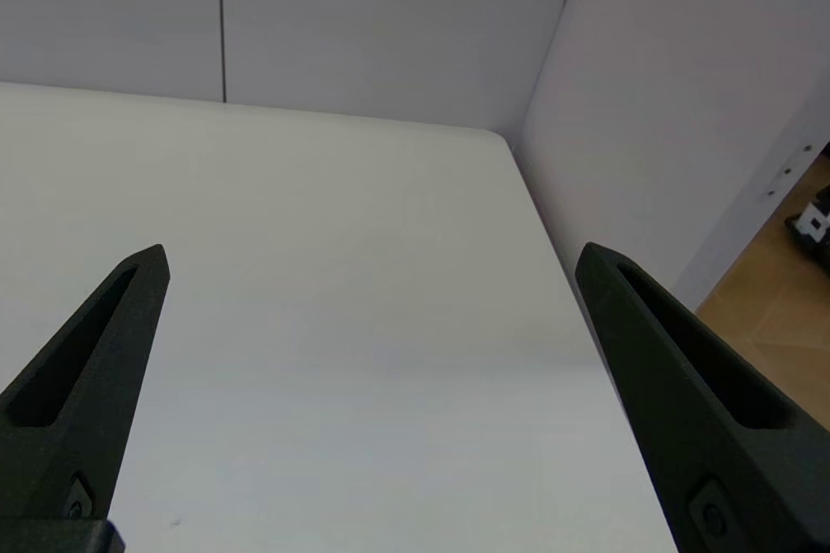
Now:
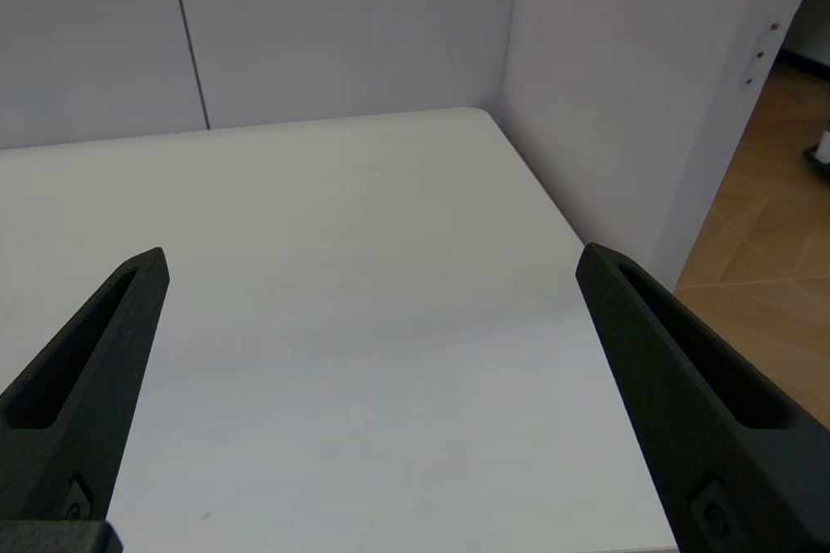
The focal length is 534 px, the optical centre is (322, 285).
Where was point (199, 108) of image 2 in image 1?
[218, 79]
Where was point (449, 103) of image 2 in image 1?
[469, 123]
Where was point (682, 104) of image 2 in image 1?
[701, 200]
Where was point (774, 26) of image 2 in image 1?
[804, 152]
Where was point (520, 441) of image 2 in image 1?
[484, 496]
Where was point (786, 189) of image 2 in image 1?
[763, 252]
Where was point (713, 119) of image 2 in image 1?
[727, 225]
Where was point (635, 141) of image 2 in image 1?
[647, 219]
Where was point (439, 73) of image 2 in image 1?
[465, 92]
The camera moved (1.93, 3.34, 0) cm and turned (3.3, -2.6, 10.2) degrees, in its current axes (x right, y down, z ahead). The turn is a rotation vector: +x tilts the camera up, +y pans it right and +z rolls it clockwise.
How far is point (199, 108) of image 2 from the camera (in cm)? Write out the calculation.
In image 1: (218, 79)
Lens distortion: small
Corrected for the turn = (218, 79) rotated by (-3.3, 2.6, -10.2) degrees = (214, 134)
Parallax in y = 134 - 108 = 26 px
Pixels from centre = 134 - 285 = -151 px
Depth = (focal length × move down - pixels from centre × move ahead) / parallax = (534 × 3.34 - (-151) × 0) / 26 = (1783.56 - 0) / 26 = 1783.56 / 26 = 68.6 cm
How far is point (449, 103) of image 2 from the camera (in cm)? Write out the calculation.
In image 1: (469, 123)
Lens distortion: small
Corrected for the turn = (469, 123) rotated by (-3.3, 2.6, -10.2) degrees = (464, 129)
Parallax in y = 129 - 103 = 26 px
Pixels from centre = 129 - 285 = -156 px
Depth = (focal length × move down - pixels from centre × move ahead) / parallax = (534 × 3.34 - (-156) × 0) / 26 = (1783.56 - 0) / 26 = 1783.56 / 26 = 68.6 cm
